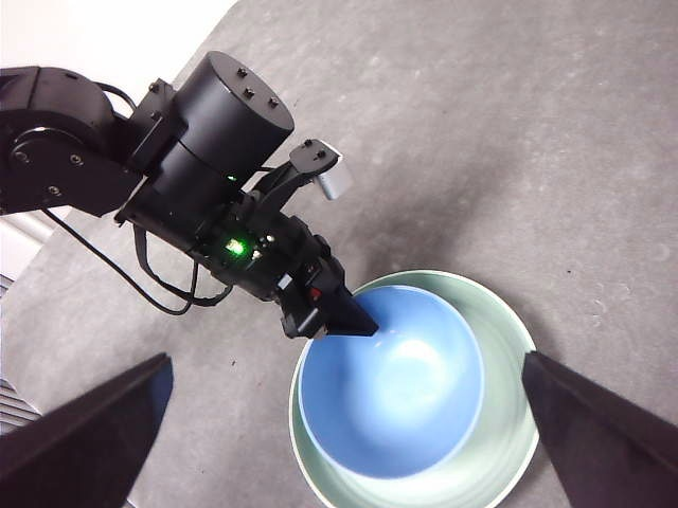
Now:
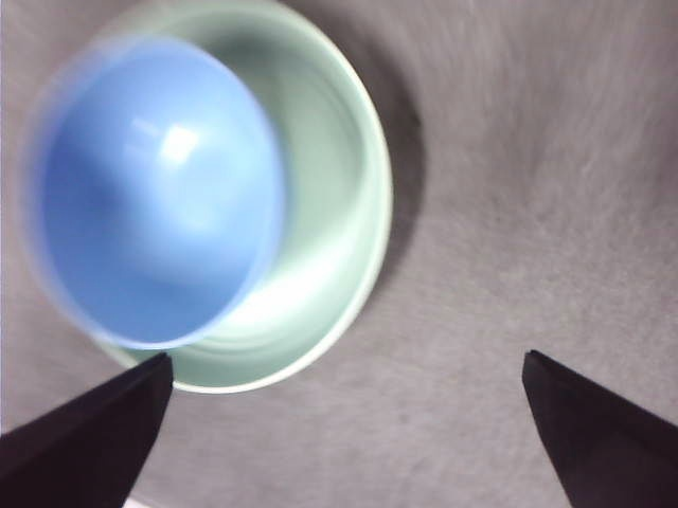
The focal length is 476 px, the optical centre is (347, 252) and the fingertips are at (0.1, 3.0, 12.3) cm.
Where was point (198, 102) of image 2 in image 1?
[426, 329]
